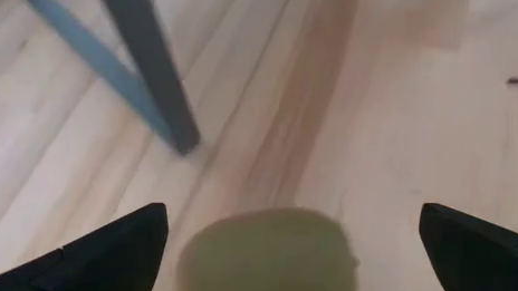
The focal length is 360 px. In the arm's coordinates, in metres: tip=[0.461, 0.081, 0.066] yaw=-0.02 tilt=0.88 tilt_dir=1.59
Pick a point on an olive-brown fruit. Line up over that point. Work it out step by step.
Olive-brown fruit: pixel (267, 265)
Where the gripper would land: (293, 275)
Error right in the image ≈ -0.012 m
Error up in the image ≈ 0.005 m
Image right, in the arm's axes = (cos(yaw), sin(yaw)) = (cos(-0.02), sin(-0.02)) = (1.000, -0.020)
Image up, in the arm's axes = (-sin(yaw), cos(yaw)) = (0.020, 1.000)
Move = error right * image right + error up * image up = -0.012 * (1.000, -0.020) + 0.005 * (0.020, 1.000) = (-0.012, 0.005) m
Goal = tip + move = (0.461, 0.081) + (-0.012, 0.005) = (0.449, 0.086) m
Length of the move = sqrt((-0.012)^2 + 0.005^2) = 0.013 m
Lined up to begin with (within 0.02 m)? 0.013 < 0.02, so yes
